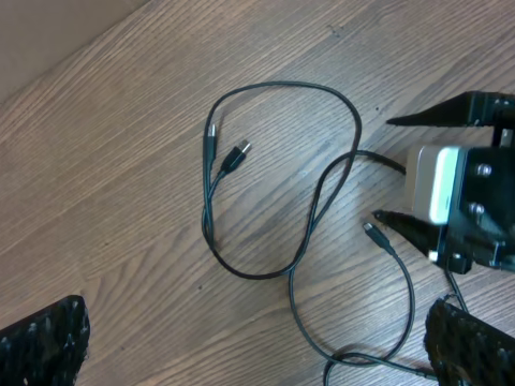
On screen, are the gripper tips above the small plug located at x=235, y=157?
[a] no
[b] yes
[a] no
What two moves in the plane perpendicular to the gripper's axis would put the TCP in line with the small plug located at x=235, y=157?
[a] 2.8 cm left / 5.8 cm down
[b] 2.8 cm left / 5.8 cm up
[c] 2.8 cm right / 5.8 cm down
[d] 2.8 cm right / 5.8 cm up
[a] 2.8 cm left / 5.8 cm down
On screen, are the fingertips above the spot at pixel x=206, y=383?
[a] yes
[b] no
[a] yes
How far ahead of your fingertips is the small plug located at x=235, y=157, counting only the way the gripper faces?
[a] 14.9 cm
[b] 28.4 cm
[b] 28.4 cm
